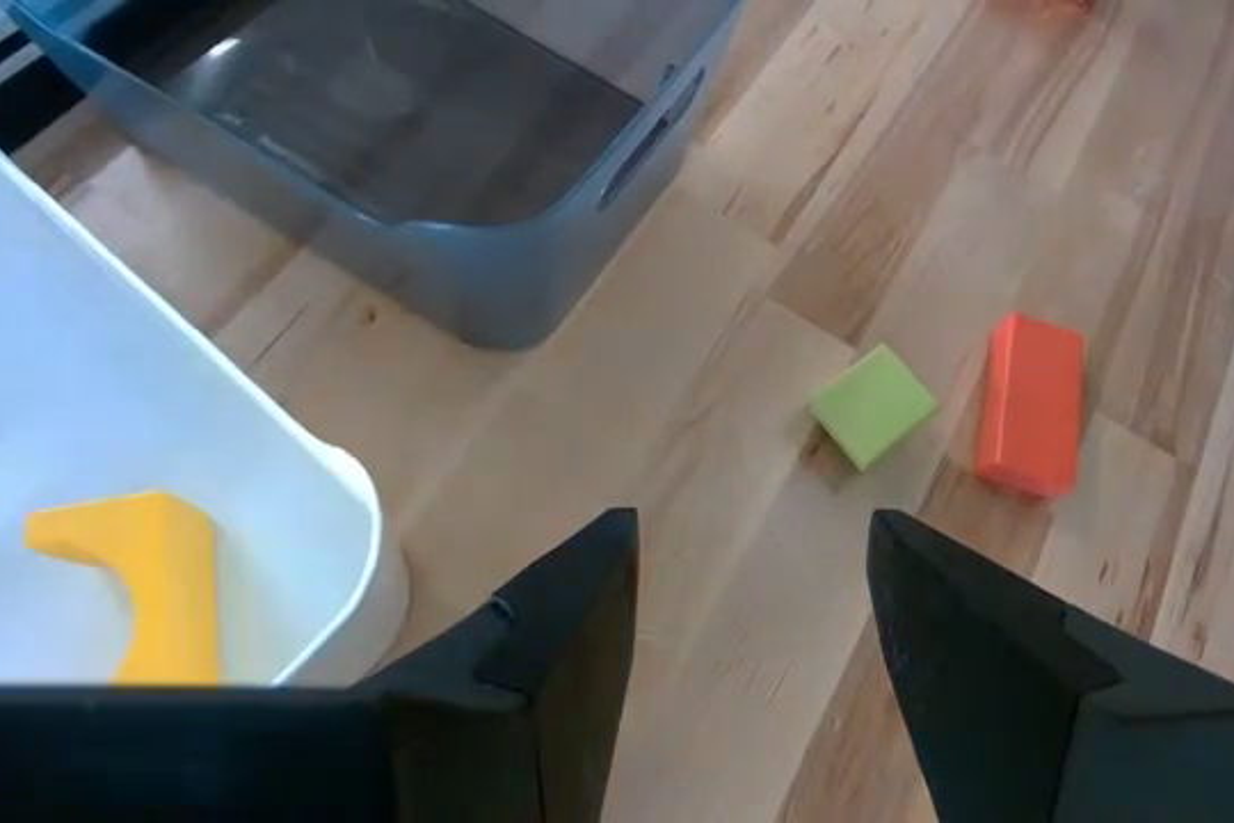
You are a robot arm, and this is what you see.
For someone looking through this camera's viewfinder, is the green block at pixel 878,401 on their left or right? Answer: right
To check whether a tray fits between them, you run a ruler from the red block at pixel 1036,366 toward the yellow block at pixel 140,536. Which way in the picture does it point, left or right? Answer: left
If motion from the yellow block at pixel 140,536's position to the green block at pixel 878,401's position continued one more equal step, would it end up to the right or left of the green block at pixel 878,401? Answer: right
